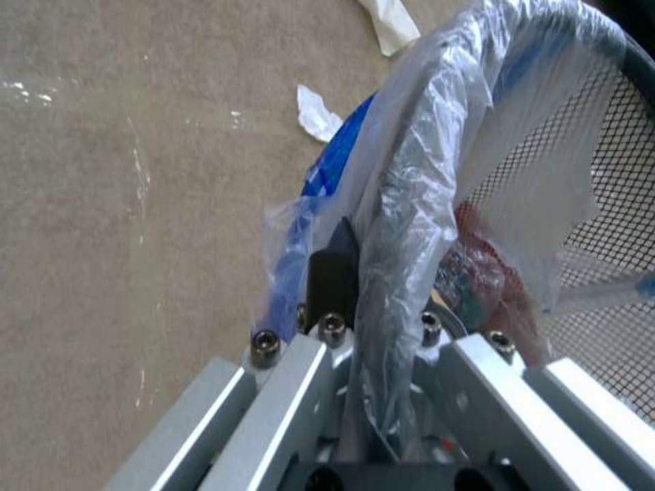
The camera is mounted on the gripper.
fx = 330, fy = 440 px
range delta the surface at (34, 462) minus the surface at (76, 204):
-3.5 inches.
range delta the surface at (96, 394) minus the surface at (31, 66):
-2.9 inches.
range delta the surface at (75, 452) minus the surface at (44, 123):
-3.2 inches.
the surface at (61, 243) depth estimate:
16.6 inches.
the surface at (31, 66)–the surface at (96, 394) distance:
14.1 inches.
